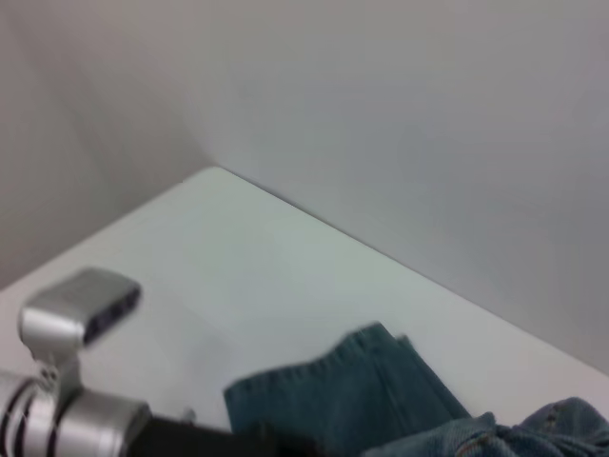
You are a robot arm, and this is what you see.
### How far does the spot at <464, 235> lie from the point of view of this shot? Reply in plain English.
The spot at <464, 235> appears at a camera distance of 53 cm.

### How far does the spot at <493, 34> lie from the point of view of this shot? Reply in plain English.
The spot at <493, 34> appears at a camera distance of 38 cm.

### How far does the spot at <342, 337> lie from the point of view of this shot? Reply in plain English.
The spot at <342, 337> appears at a camera distance of 59 cm.

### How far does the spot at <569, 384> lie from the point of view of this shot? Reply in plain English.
The spot at <569, 384> appears at a camera distance of 49 cm.

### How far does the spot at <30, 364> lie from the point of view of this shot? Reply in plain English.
The spot at <30, 364> appears at a camera distance of 68 cm.

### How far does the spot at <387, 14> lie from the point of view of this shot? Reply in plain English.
The spot at <387, 14> appears at a camera distance of 44 cm.

